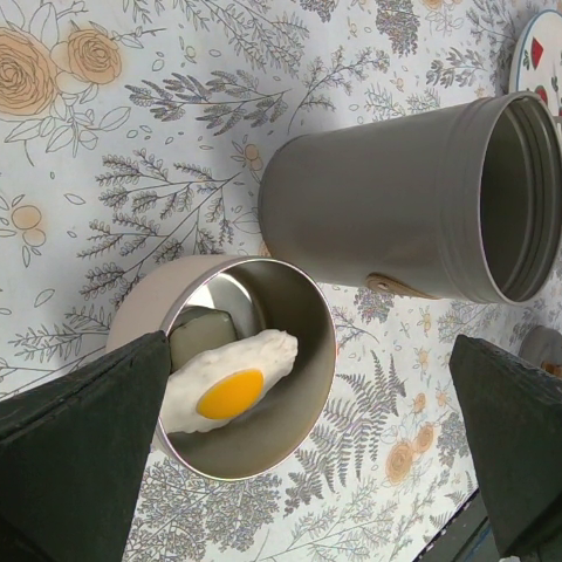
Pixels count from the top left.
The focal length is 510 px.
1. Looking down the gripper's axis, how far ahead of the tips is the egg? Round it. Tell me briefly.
0.05 meters or so.
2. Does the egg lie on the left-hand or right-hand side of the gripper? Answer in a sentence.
I'm going with left.
